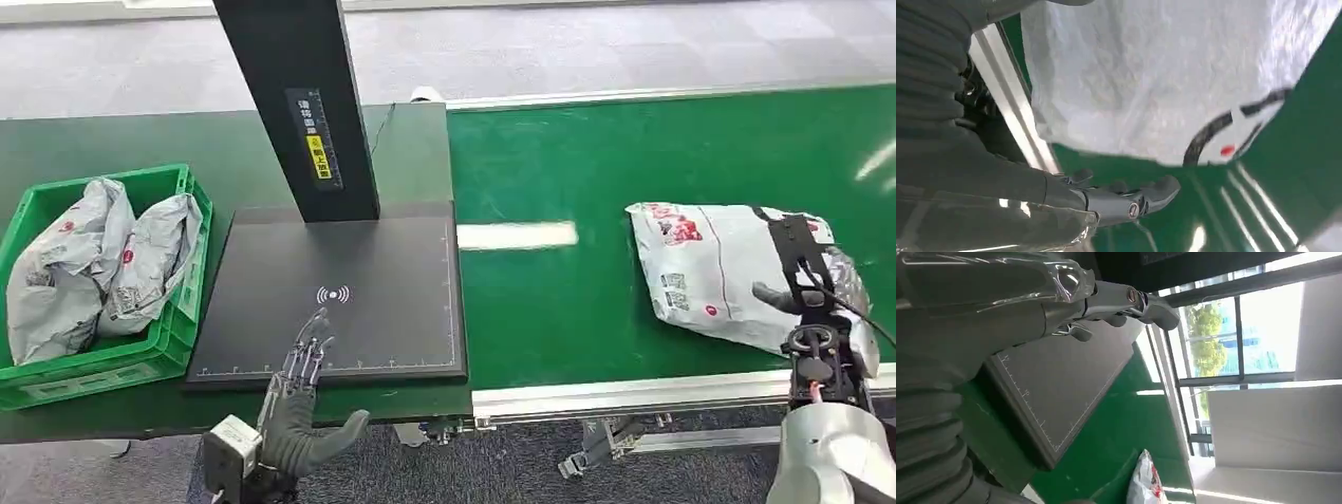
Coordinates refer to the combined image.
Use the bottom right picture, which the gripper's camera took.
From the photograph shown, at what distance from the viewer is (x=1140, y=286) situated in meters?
0.44

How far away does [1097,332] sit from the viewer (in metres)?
0.45

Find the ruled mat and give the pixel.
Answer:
(1054, 388)

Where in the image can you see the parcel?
(1142, 483)
